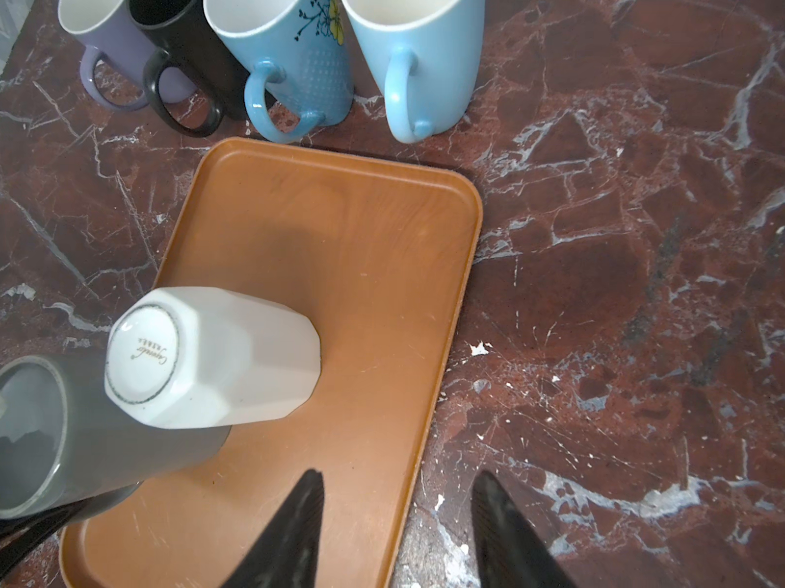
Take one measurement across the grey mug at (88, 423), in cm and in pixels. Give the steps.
Physical size ≈ 7.9 cm
Edges: (67, 352), (108, 491)
Apparent size = √((108 − 67)² + (491 − 352)²) = 145 px
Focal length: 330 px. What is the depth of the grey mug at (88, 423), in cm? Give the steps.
Depth = focal length × physical size ÷ apparent size = 330 × 7.9 ÷ 145 = 18.0 cm
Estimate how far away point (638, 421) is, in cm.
20.5
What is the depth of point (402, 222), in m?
0.265
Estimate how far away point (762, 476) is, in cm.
18.6
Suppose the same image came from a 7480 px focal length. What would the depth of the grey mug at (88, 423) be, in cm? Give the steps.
Depth = focal length × physical size ÷ apparent size = 7480 × 7.9 ÷ 145 = 407.5 cm
